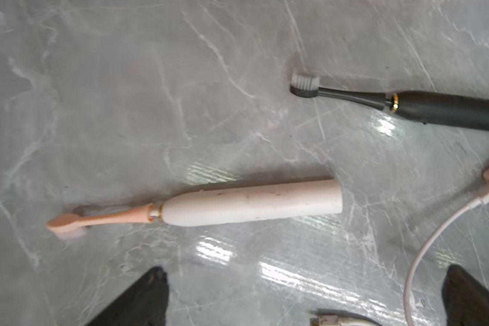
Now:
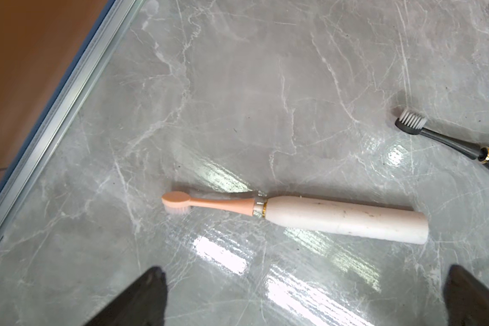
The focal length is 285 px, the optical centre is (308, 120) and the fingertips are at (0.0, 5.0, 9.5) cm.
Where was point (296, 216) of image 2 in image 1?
[198, 213]
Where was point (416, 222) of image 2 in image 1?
[328, 191]
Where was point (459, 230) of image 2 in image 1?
[385, 188]
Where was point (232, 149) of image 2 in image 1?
[120, 155]
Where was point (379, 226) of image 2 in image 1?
[288, 203]
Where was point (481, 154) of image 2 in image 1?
[389, 103]
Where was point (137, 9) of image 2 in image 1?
out of view
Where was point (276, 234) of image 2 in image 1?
[188, 235]
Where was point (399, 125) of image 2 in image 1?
[294, 91]
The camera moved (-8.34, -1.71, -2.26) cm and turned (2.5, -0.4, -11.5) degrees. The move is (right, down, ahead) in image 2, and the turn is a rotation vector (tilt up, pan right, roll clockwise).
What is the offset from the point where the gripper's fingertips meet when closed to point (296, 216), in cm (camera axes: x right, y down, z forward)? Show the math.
Match in image 1: (198, 213)
Lens distortion: small
With the camera's turn undone = (198, 213) rotated by (-2.5, 0.4, 11.5) degrees = (181, 203)
Parallax in x = 181 - 296 = -115 px
Pixels from centre = 181 - 308 = -127 px
Depth = (focal length × move right - pixels from centre × move ahead) / parallax = (285 × (-8.34) - (-127) × (-2.26)) / (-115) = (-2376.9 - 287.02) / (-115) = -2663.92 / (-115) = 23.2 cm
Right of the camera ≈ -1.0 cm
Down from the camera ≈ 7.4 cm
Offset = (right, down, depth) - fingertips = (-1.0, 7.4, 23.2) - (0.0, 5.0, 9.5) = (-1.0, 2.4, 13.7) cm
Would closing now pinch that exact spot? no
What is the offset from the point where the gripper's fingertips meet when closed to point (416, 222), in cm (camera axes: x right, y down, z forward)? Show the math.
Match in image 1: (328, 191)
Lens distortion: small
With the camera's turn undone = (328, 191) rotated by (-2.5, 0.4, 11.5) degrees = (314, 207)
Parallax in x = 314 - 416 = -102 px
Pixels from centre = 314 - 308 = 6 px
Depth = (focal length × move right - pixels from centre × move ahead) / parallax = (285 × (-8.34) - 6 × (-2.26)) / (-102) = (-2376.9 - (-13.56)) / (-102) = -2363.34 / (-102) = 23.2 cm
Right of the camera ≈ 8.8 cm
Down from the camera ≈ 7.8 cm
Offset = (right, down, depth) - fingertips = (8.8, 7.8, 23.2) - (0.0, 5.0, 9.5) = (8.8, 2.8, 13.7) cm
Would closing now pinch that exact spot? no
